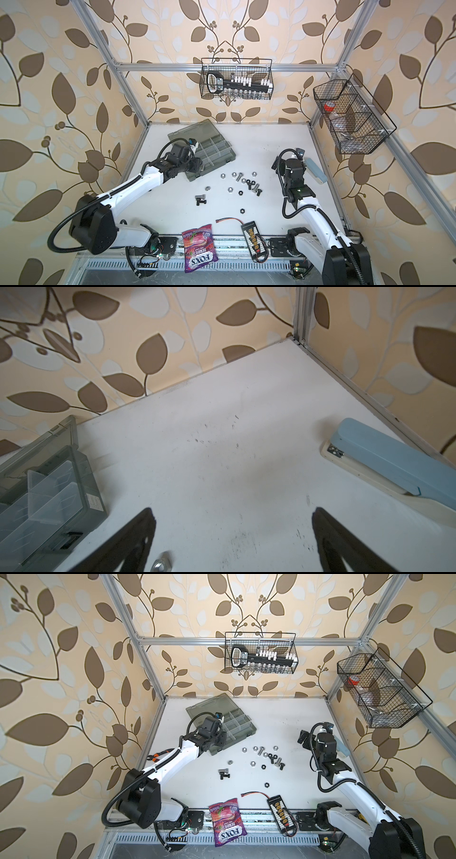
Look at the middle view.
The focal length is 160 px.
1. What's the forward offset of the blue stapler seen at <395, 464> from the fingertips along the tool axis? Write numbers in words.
Eighty-five millimetres.
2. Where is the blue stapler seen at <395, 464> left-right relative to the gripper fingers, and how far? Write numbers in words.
Right by one hundred eighty-seven millimetres.
